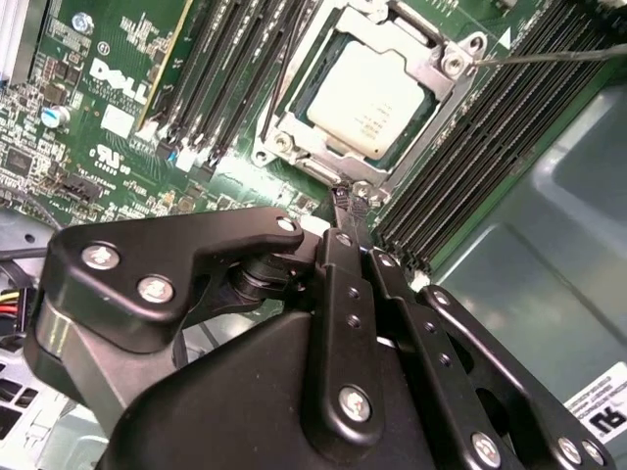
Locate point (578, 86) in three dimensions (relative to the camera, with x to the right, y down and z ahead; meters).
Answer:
(0.123, -0.067, 0.176)

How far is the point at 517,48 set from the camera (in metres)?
0.169

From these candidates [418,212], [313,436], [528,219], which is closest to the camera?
[313,436]

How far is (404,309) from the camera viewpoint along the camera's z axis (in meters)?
0.101

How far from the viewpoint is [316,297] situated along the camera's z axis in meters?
0.098

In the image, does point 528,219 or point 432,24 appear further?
point 528,219

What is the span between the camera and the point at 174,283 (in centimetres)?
7.5

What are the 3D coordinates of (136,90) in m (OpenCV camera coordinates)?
(-0.081, -0.065, 0.177)

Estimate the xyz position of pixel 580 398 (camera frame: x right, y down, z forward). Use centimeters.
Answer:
(8.8, 5.4, 12.6)

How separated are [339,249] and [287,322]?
41 millimetres

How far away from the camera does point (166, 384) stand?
61mm

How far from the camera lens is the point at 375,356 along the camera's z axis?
79mm

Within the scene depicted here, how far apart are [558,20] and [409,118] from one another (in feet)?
0.239

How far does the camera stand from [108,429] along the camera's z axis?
64 millimetres

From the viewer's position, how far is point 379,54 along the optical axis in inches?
6.46

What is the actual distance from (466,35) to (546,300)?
0.382ft

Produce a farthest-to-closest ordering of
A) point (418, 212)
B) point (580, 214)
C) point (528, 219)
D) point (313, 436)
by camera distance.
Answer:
point (418, 212) > point (528, 219) > point (580, 214) > point (313, 436)

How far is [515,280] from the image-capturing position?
0.568 ft

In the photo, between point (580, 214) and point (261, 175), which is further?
point (261, 175)

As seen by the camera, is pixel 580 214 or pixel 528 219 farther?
pixel 528 219

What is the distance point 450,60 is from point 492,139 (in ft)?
0.149

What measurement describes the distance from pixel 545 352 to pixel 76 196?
0.744 feet
